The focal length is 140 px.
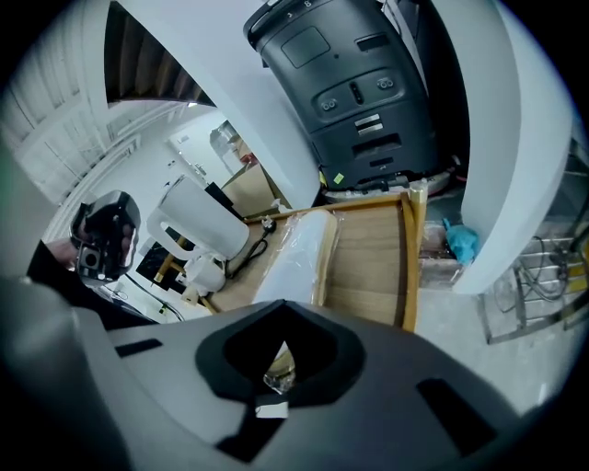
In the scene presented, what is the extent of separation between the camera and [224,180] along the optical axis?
9.932 ft

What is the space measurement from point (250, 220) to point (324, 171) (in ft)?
1.658

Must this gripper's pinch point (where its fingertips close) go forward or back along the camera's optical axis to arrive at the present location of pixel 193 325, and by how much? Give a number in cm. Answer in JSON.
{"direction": "back", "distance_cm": 4.8}

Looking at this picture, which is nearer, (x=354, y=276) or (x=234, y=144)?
(x=354, y=276)

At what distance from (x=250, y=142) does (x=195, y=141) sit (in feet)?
10.565

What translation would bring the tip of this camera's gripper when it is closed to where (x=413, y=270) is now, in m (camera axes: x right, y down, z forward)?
(0.141, -0.014, 0.010)

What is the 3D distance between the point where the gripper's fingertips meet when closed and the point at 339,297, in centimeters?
9.8

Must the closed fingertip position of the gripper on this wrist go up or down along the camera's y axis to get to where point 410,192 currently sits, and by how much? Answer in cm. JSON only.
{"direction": "up", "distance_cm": 10.9}

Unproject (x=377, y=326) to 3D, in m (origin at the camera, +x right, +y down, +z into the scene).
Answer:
(0.049, 0.050, 0.060)

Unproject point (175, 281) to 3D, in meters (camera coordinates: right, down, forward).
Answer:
(-0.455, 0.190, 0.455)

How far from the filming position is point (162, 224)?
27.8cm

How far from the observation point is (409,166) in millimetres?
456

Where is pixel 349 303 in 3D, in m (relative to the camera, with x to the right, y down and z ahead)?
(0.075, 0.084, 0.153)

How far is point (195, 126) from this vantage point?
2382mm

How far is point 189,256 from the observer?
320mm

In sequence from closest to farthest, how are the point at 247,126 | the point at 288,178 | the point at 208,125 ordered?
the point at 247,126 → the point at 288,178 → the point at 208,125

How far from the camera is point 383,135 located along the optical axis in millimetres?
416

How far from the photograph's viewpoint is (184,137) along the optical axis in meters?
2.306

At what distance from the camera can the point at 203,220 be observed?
331 mm

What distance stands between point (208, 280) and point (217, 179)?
130.24 inches

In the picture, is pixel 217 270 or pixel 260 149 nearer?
pixel 217 270

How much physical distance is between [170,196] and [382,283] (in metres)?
0.433

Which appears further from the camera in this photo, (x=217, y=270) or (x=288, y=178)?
(x=288, y=178)

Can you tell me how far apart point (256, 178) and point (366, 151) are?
57.0 cm

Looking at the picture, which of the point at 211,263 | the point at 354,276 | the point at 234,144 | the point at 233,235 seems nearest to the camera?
the point at 354,276

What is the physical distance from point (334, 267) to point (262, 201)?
686 millimetres

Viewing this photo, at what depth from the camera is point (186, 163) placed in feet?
8.073
